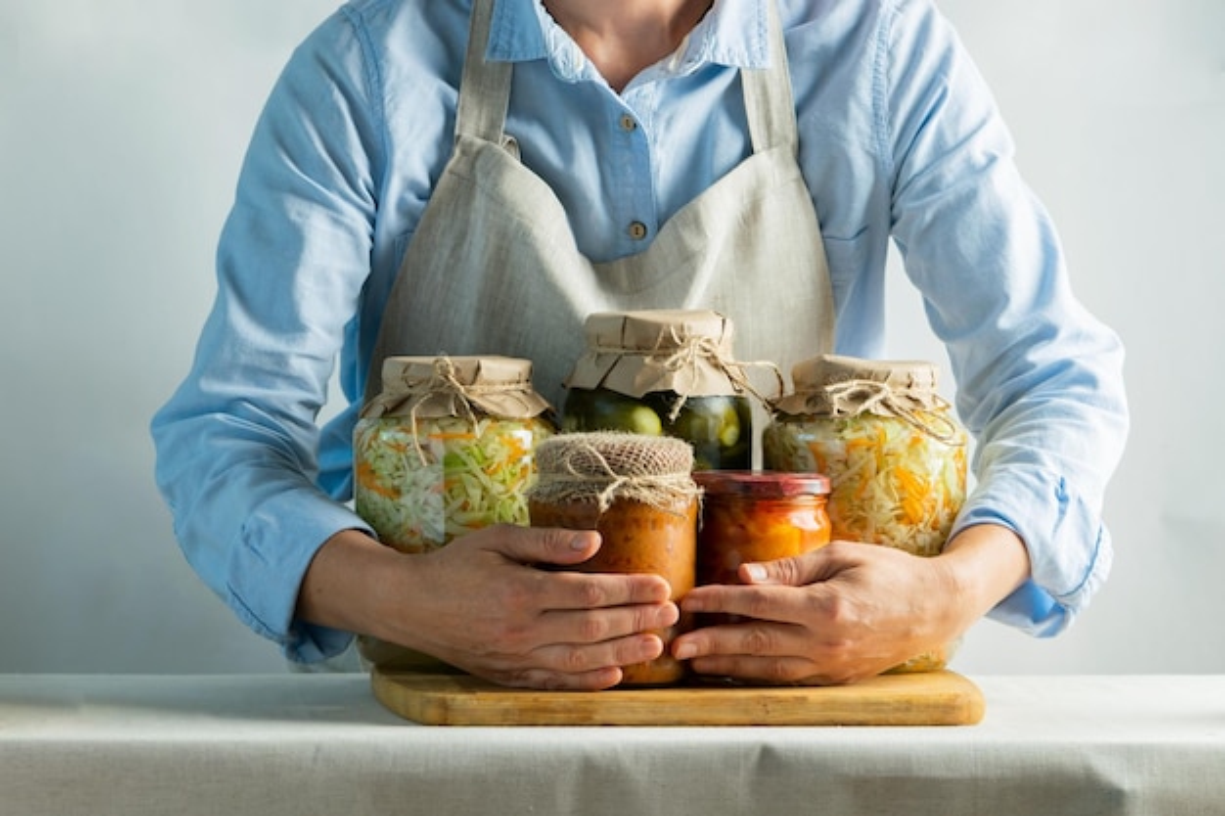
### Any idea how wide the shirt cuff seen at (286, 570) is, in metres? No need to be exact. Tell me briefly.
A grasp on the shirt cuff seen at (286, 570) requires a jaw opening of about 0.1m.

### Range to the rolled-up sleeve seen at (274, 351), in metres? No need to be exact. Tell me briefly.
Seen from the camera, the rolled-up sleeve seen at (274, 351) lies at a depth of 1.8m.

### What does the jar of sauerkraut seen at (875, 453) measure across, in metres? No need to be exact. Tell me briefly.
The width of the jar of sauerkraut seen at (875, 453) is 0.1m.

### Measure longest side of the jar of sauerkraut seen at (875, 453). Use metres. No need to be exact. Tell me briefly.
The estimate for the length of the jar of sauerkraut seen at (875, 453) is 0.2m.

